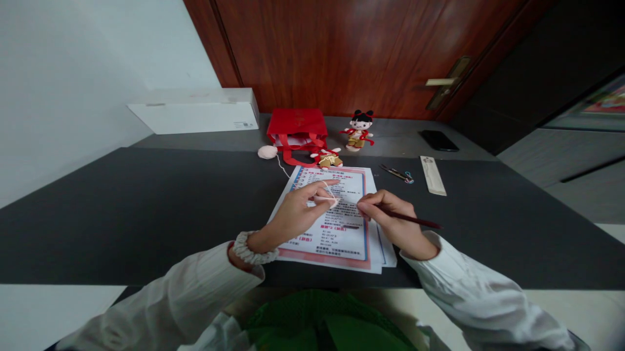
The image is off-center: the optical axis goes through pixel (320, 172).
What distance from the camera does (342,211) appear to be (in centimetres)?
32.6

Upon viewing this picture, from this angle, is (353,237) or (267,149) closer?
(353,237)

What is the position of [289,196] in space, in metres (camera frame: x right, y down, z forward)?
(-0.042, 0.044, 0.213)

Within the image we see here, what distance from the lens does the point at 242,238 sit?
7.56 inches

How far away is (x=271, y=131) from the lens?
0.458 meters

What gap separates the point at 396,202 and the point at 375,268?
157mm

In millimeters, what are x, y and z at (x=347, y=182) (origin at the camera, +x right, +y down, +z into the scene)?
(69, 35, 395)

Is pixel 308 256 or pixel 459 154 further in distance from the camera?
pixel 459 154

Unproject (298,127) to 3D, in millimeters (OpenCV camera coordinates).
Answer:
(-67, -185, 480)

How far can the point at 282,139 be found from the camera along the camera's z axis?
17.46 inches

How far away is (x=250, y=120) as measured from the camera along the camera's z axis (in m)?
0.561

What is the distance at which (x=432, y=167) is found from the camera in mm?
460

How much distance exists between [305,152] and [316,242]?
0.330 metres

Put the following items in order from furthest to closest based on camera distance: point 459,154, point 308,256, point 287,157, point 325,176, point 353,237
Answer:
1. point 459,154
2. point 287,157
3. point 325,176
4. point 353,237
5. point 308,256

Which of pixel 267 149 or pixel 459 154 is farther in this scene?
pixel 459 154

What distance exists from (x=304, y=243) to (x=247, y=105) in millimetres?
559

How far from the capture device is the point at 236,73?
0.622m

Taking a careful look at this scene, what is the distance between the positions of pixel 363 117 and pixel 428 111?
0.536 metres

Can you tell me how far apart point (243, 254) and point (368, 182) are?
0.321m

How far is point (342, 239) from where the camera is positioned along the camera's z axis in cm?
28.0

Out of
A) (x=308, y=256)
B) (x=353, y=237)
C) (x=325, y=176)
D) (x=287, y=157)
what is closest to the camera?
(x=308, y=256)

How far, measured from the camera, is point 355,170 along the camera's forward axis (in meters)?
0.431

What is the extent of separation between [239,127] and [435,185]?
68.1 cm
